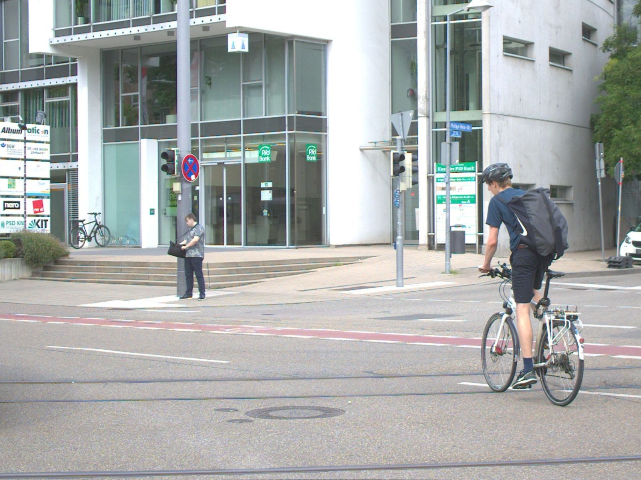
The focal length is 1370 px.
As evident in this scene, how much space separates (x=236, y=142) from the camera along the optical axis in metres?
43.6

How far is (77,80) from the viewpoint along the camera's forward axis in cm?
4779

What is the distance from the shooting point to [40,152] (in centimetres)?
3690

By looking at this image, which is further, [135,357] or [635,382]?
[135,357]

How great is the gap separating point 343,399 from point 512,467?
11.0ft

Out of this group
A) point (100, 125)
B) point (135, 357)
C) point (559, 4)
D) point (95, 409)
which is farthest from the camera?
point (100, 125)

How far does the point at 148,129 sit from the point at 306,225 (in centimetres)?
782

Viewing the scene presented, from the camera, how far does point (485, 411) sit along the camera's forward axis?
10.9m

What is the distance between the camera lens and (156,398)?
12022 millimetres

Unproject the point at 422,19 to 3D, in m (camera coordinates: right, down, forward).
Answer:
(3.40, -7.29, 45.57)

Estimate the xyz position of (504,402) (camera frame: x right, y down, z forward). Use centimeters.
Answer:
(152, 133, 1130)

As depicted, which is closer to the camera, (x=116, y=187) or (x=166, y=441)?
(x=166, y=441)

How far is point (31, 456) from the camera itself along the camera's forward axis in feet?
29.1

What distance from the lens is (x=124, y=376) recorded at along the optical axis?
1363 cm

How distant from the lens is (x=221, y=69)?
43747 millimetres

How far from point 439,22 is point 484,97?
5706 mm

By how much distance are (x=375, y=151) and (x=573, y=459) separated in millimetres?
34979

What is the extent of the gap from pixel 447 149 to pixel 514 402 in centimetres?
3068

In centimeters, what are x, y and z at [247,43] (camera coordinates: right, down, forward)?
(-209, -560, 3922)

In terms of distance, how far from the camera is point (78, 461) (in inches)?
341

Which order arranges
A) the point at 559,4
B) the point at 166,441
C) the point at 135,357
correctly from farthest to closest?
the point at 559,4 > the point at 135,357 > the point at 166,441

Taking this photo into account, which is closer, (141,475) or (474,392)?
(141,475)

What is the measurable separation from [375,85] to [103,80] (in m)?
9.57
